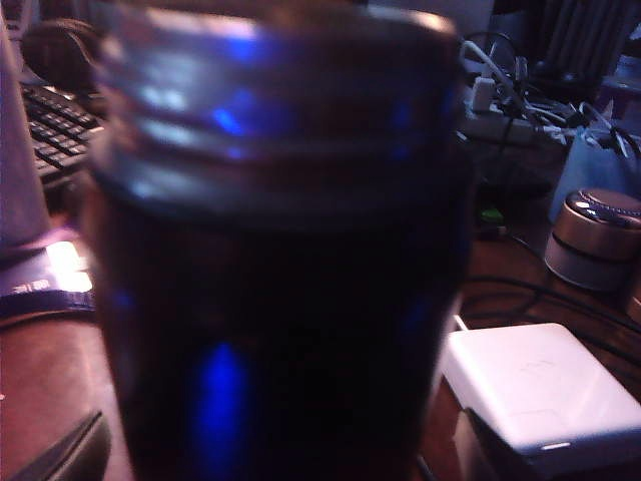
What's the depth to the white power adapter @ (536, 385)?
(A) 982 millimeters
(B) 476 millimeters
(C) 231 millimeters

C

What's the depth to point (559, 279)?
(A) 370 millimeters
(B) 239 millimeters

A

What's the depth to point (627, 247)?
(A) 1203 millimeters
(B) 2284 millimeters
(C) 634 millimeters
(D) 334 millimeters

D

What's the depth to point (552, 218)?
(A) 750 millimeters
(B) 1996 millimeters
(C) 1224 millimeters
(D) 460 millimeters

D

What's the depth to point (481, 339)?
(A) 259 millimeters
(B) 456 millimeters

A

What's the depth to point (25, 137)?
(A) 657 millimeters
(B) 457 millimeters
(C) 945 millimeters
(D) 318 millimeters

D

